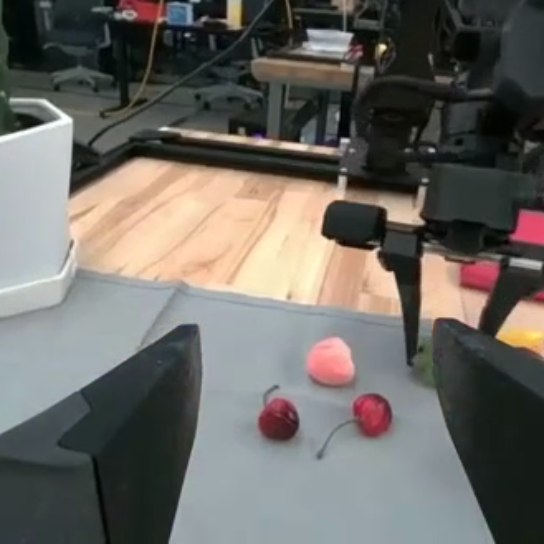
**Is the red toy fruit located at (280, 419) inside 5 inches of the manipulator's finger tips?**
No

